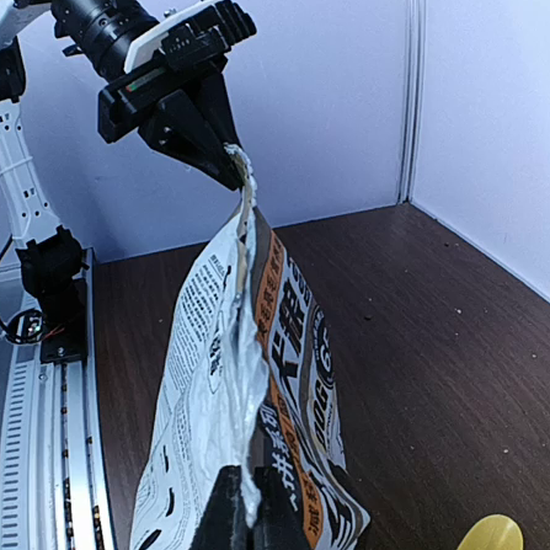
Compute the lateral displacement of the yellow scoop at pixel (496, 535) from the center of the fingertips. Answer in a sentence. The side-to-side move that centers the gripper on the yellow scoop at pixel (496, 535) is 21 centimeters right.
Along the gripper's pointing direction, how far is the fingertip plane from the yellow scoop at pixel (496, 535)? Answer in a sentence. In the gripper's forward direction, the gap from the tips to the yellow scoop at pixel (496, 535) measures 8 centimeters.
